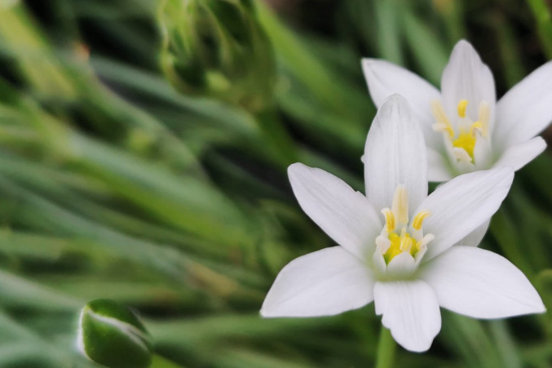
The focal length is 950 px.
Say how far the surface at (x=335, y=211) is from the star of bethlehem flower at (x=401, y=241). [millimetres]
Around 11 mm, point to point.
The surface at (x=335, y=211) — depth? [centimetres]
The depth is 12.2 cm.
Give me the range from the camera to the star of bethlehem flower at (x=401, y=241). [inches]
Roughly 5.1 in.
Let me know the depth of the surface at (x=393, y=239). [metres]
Its depth is about 0.133 m.
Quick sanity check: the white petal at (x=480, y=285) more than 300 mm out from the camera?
No
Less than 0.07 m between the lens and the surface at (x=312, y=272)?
No
